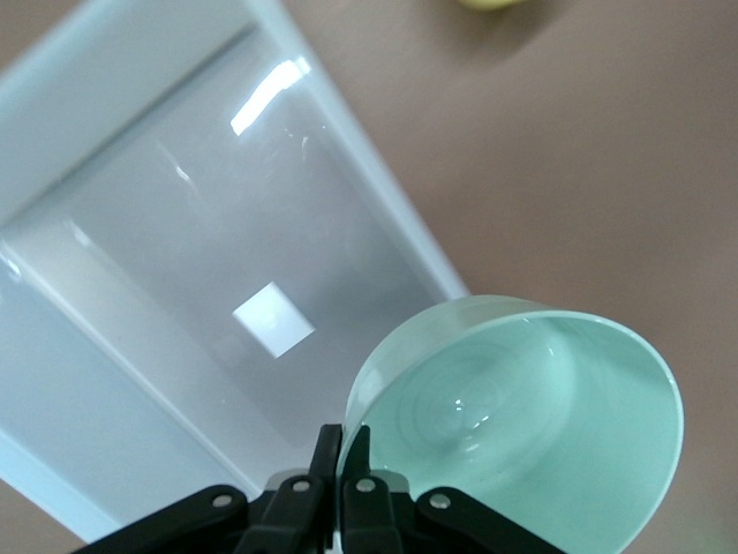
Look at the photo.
camera proximity the bowl located at column 532, row 421 vs the surface at column 200, row 211: bowl located at column 532, row 421
closest between the surface at column 325, row 466 and the surface at column 66, row 374: surface at column 325, row 466
the surface at column 339, row 217 distance to camera (mm): 295
3D distance between the surface at column 542, row 241 and the bowl located at column 532, row 421 (mm): 147
